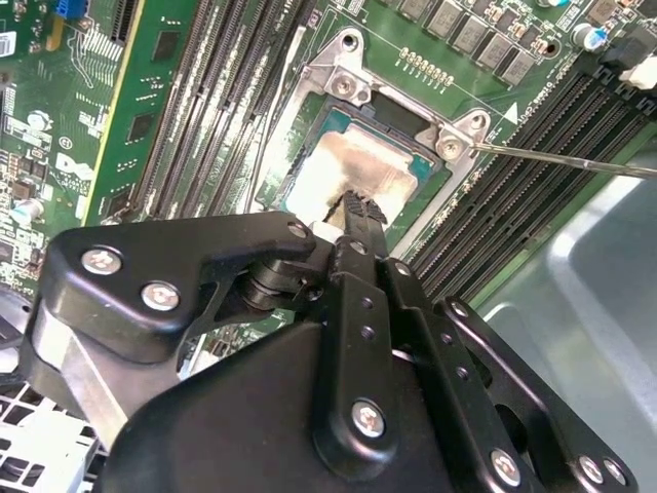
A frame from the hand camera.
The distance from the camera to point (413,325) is 10 cm.
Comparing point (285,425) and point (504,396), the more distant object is point (504,396).
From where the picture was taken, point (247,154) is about 16 cm away.
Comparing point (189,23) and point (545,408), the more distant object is point (189,23).
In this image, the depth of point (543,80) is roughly 14 cm.
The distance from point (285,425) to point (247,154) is 12 cm.
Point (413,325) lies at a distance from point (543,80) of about 11 cm.
